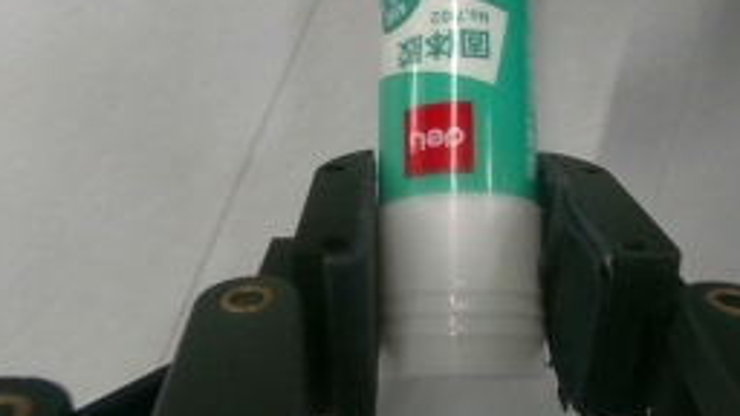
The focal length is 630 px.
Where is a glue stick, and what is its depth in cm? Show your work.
Position in the image: (458, 128)
Opposite edges: (379, 149), (532, 146)
Size in the image = sqrt((532 - 379)^2 + (149 - 146)^2) = 153 px
Real size: about 2.1 cm
Distance from the camera = focal length * real size / size in the image = 630 * 2.1 / 153 = 8.6 cm
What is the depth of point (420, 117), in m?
0.082
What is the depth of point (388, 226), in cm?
8.4
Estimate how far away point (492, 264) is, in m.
0.079
